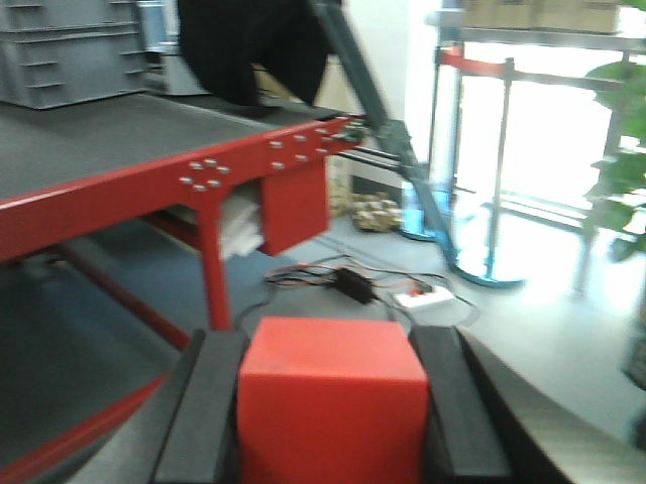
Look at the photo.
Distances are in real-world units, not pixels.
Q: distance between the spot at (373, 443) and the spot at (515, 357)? Roughly 173.0 centimeters in a straight line.
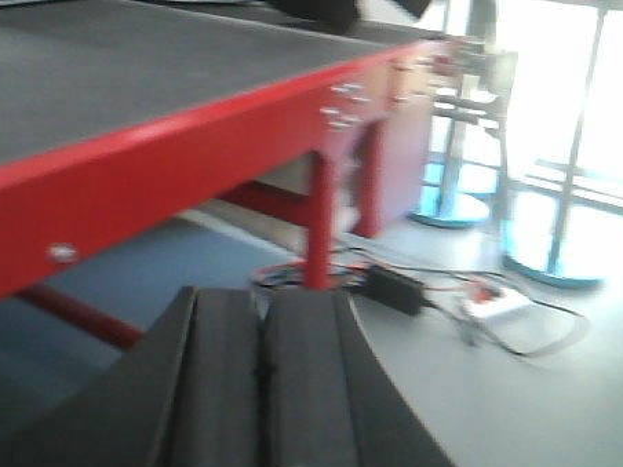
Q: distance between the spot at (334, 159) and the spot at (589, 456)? Roughly 87.0 centimeters in a straight line.
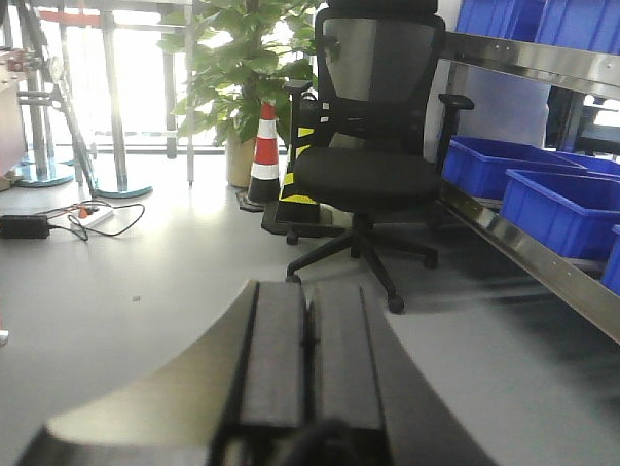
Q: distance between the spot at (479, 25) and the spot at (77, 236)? Roughly 175.4 centimeters in a straight line.
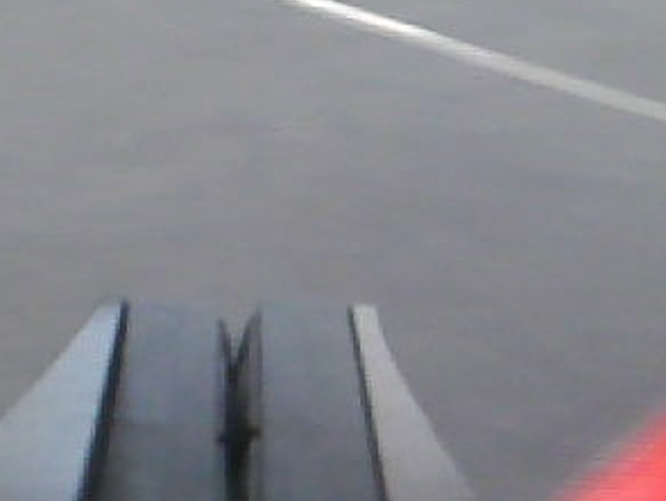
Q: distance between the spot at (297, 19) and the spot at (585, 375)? Roughly 44.3 centimeters in a straight line.
